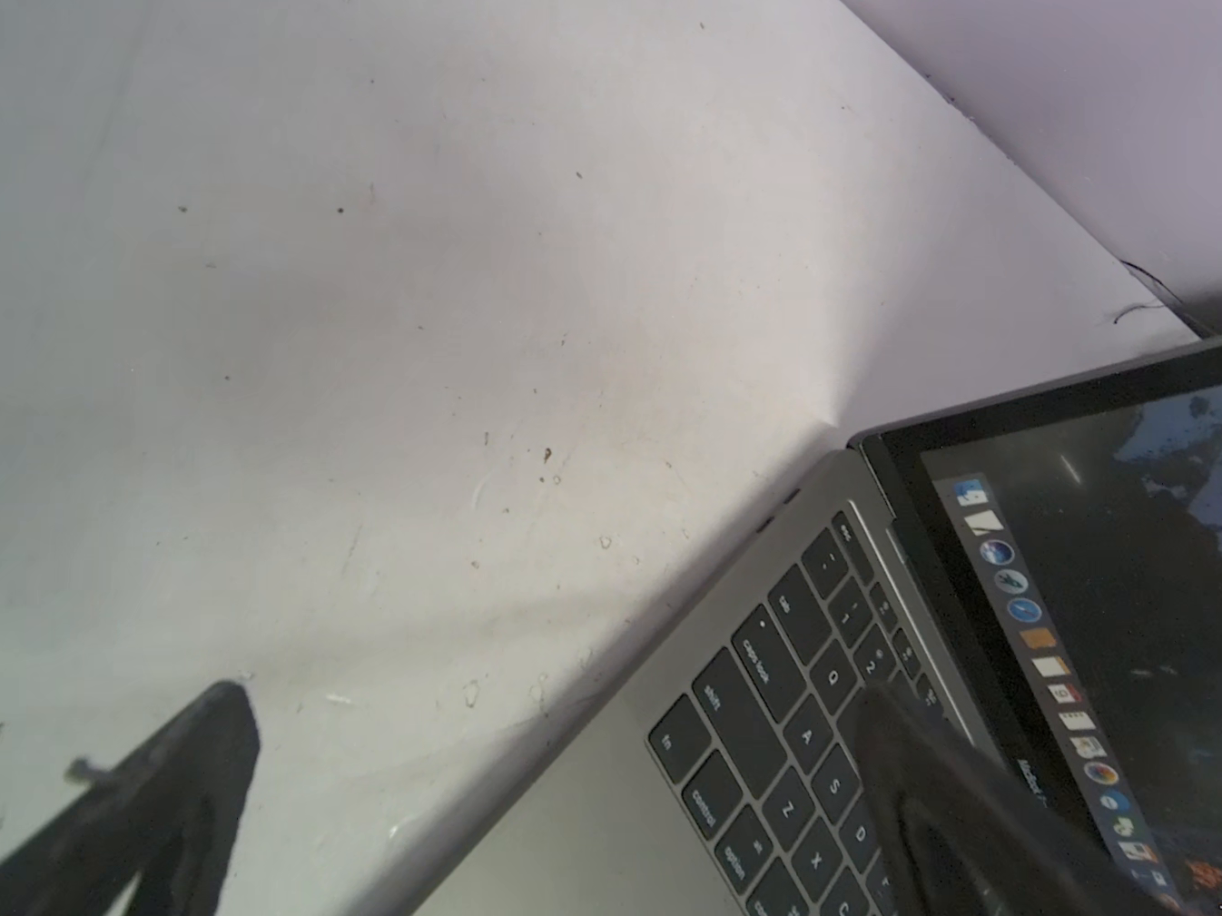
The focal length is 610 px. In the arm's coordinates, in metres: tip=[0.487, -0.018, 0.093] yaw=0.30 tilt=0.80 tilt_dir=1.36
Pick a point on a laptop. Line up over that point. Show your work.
Laptop: at (1132, 558)
Where the gripper would land: (441, 638)
Offset right in the image ≈ 0.196 m
Offset up in the image ≈ 0.016 m
Image right, in the arm's axes = (cos(yaw), sin(yaw)) = (cos(0.30), sin(0.30)) = (0.955, 0.296)
Image up, in the arm's axes = (-sin(yaw), cos(yaw)) = (-0.296, 0.955)
Move = offset right × image right + offset up × image up = 0.196 × (0.955, 0.296) + 0.016 × (-0.296, 0.955) = (0.182, 0.073) m
New position = tip + move = (0.487, -0.018) + (0.182, 0.073) = (0.669, 0.055) m
Length of the move = √(0.182² + 0.073²) = 0.196 m
Lined up before the move (within 0.02 m)? 0.196 ≥ 0.02, so no
